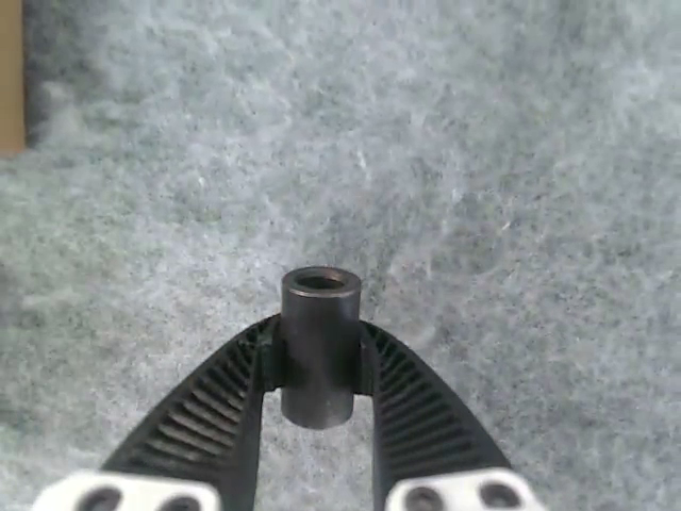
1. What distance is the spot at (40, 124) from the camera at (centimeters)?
14.1
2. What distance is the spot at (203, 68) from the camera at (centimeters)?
14.0
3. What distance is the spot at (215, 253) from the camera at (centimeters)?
14.6
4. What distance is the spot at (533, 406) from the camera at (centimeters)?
15.2
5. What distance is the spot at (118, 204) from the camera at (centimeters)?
14.4
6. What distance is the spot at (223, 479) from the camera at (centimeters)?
7.9
